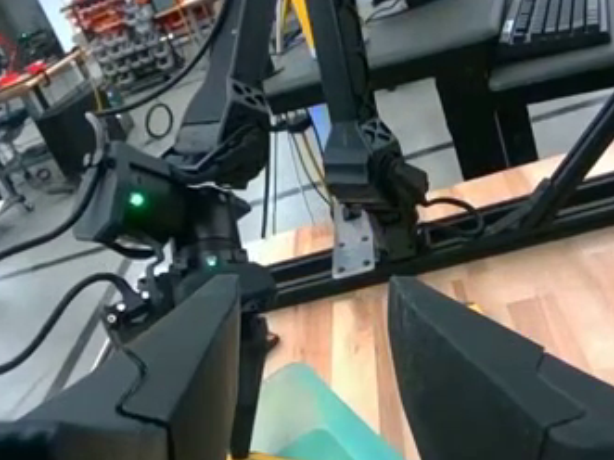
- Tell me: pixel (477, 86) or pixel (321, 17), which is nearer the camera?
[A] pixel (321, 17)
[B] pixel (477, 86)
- A
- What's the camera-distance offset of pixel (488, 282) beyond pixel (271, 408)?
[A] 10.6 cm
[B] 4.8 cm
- A
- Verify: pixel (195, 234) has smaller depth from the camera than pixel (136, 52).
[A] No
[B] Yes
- B
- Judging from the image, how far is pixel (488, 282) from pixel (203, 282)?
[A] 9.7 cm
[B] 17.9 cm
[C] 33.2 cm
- C
